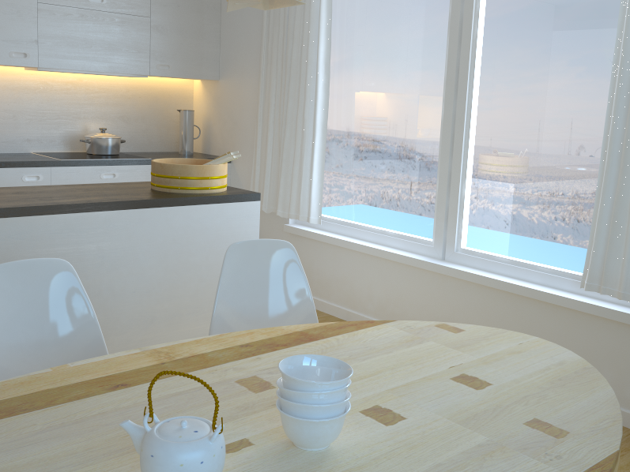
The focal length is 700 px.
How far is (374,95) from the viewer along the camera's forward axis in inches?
173

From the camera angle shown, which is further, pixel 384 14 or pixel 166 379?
pixel 384 14

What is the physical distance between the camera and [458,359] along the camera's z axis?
194 cm

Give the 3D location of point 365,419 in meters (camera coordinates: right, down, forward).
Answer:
(0.11, 0.40, 1.55)

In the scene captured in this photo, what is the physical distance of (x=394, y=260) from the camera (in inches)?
165

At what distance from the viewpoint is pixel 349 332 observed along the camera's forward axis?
6.99ft

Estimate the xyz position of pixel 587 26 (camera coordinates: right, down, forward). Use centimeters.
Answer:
(131, -101, 328)

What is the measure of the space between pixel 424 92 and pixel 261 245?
192 cm

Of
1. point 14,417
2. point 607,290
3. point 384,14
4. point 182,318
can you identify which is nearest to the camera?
point 14,417

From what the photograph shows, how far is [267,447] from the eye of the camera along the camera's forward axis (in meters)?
1.41

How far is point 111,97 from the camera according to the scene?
5.40 m

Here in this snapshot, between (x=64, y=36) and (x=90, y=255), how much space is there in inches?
92.7

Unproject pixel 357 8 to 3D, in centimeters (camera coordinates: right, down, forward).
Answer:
(27, -147, 444)

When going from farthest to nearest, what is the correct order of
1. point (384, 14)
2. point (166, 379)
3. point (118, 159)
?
point (118, 159), point (384, 14), point (166, 379)

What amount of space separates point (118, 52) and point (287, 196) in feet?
5.24

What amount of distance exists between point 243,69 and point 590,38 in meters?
2.75

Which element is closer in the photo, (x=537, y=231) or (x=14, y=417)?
(x=14, y=417)

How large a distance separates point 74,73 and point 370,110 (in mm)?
2295

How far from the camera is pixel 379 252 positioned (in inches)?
169

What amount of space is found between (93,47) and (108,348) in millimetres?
2573

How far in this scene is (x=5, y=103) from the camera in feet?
16.2

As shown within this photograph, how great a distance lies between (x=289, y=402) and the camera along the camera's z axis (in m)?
1.37

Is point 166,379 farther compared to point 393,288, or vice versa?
point 393,288
